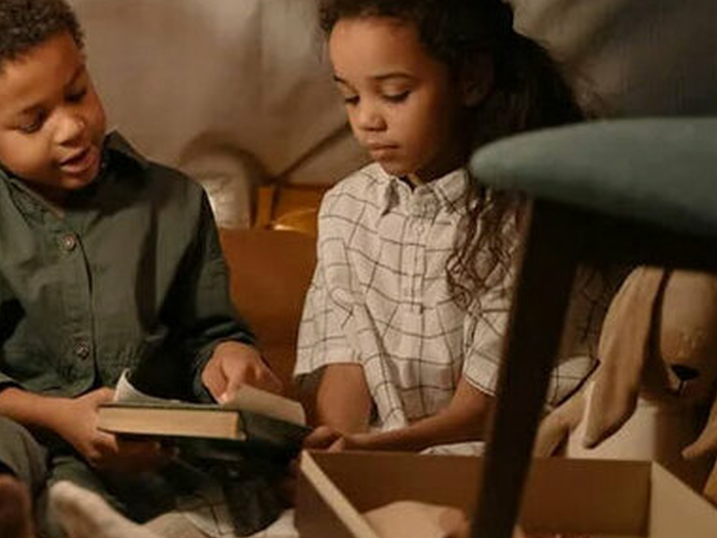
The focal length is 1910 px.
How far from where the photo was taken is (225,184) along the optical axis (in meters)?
2.32

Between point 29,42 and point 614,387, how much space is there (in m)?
0.67

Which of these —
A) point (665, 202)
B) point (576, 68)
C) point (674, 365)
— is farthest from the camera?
point (576, 68)

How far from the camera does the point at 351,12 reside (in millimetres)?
2004

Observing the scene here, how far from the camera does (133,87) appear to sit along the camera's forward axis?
2329 millimetres

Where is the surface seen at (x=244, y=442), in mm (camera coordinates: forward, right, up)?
(1687, -101, -153)

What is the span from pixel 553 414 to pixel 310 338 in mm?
286

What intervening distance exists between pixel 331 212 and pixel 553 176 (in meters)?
0.90

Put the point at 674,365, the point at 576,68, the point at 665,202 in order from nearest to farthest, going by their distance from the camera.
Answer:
the point at 665,202 < the point at 674,365 < the point at 576,68

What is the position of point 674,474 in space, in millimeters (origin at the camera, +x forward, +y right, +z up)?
(1752, 286, -186)

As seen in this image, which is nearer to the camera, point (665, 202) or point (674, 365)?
point (665, 202)

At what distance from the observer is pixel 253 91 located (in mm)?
2320

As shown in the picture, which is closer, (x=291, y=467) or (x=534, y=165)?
(x=534, y=165)

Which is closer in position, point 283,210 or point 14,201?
point 14,201

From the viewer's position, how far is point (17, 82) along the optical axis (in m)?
1.88

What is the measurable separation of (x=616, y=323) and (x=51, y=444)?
547 millimetres

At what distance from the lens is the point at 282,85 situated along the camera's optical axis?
2.32 meters

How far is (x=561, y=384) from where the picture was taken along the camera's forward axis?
1.98 m

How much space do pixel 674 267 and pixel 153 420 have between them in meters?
0.56

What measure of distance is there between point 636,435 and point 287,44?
0.72 metres

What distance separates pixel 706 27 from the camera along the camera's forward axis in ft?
7.31

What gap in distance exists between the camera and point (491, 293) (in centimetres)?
196

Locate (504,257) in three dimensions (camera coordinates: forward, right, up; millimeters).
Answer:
(1959, 149, 12)
